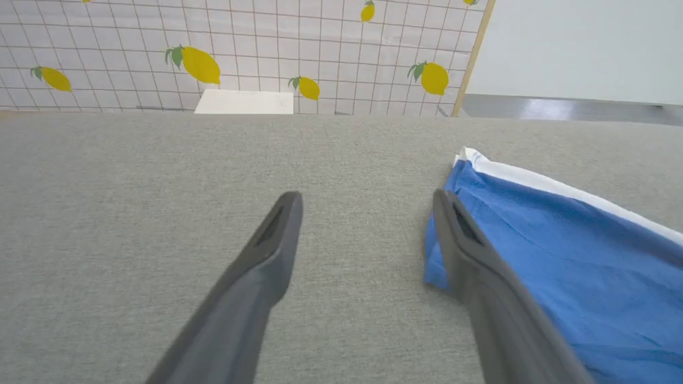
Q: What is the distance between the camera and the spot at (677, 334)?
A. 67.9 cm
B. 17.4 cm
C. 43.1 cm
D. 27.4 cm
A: B.
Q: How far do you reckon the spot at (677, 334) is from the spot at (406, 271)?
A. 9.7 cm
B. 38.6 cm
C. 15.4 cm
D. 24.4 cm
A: C.
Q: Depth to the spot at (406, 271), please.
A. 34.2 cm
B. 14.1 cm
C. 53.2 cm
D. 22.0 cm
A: D.
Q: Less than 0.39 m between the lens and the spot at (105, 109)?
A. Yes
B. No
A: B.
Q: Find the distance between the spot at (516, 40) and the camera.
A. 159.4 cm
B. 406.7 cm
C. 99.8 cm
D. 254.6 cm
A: C.
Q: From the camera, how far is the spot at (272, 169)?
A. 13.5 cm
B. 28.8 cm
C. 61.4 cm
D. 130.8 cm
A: B.
